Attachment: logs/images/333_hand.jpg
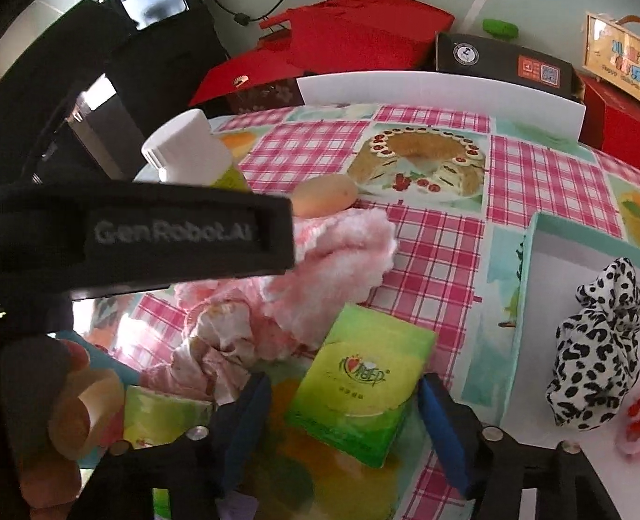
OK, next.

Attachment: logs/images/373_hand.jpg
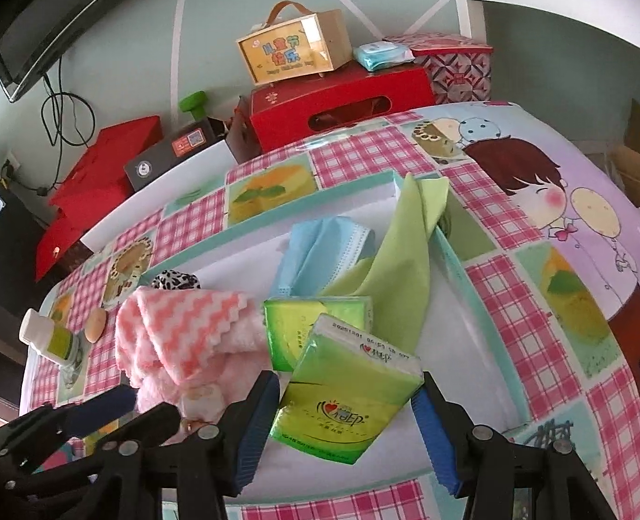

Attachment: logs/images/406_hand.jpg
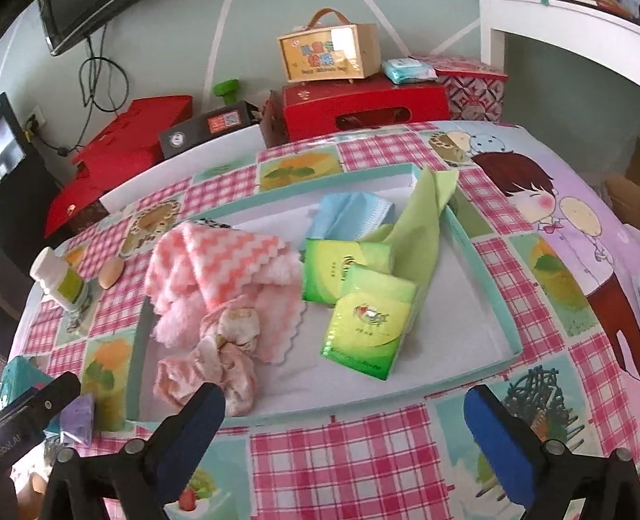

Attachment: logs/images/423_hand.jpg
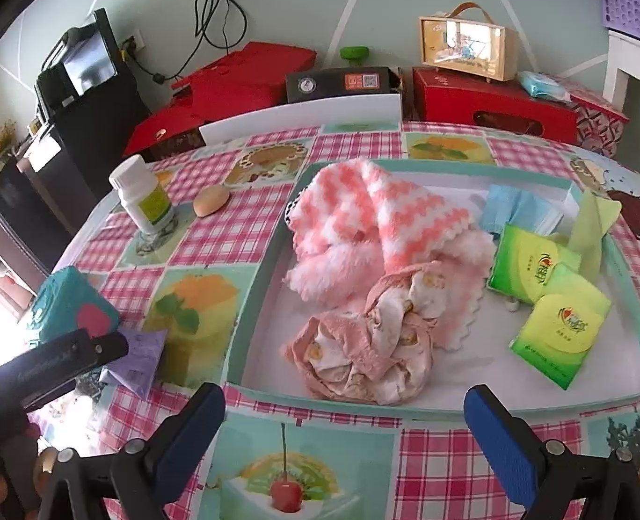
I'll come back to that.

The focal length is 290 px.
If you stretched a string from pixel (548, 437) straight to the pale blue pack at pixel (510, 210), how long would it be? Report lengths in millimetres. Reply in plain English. Best guess: 177 millimetres.
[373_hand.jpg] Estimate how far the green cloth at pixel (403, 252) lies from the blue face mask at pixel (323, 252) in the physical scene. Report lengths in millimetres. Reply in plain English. roughly 63 millimetres
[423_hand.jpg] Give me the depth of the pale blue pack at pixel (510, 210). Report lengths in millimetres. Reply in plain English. Maybe 199 millimetres.
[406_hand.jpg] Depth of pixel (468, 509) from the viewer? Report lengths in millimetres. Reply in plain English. Pixel (468, 509) sits about 104 millimetres away.
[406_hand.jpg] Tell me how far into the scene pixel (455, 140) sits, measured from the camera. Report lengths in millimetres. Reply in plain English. About 376 millimetres.
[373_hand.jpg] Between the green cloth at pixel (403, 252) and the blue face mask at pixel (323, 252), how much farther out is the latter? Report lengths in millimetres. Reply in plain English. Roughly 34 millimetres farther from the camera.
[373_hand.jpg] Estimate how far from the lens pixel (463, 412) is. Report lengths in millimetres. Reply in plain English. Approximately 78 millimetres.
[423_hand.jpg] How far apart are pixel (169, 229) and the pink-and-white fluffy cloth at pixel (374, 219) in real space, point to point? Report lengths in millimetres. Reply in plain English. My estimate is 286 millimetres.
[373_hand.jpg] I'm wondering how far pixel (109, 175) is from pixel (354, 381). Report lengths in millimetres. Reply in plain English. Around 597 millimetres, point to point.
